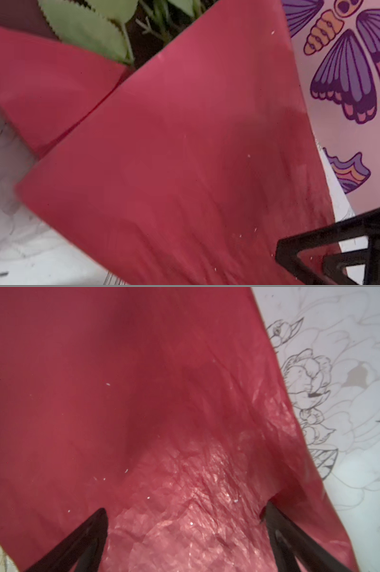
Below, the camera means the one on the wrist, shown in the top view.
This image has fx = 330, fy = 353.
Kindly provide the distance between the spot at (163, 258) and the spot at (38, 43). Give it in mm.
131 millimeters.
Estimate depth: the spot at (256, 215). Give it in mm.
260 millimeters.
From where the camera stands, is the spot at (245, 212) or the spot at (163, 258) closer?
The spot at (163, 258).
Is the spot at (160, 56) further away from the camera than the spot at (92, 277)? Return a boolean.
True
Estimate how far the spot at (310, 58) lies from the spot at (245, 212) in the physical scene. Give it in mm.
250 millimeters.
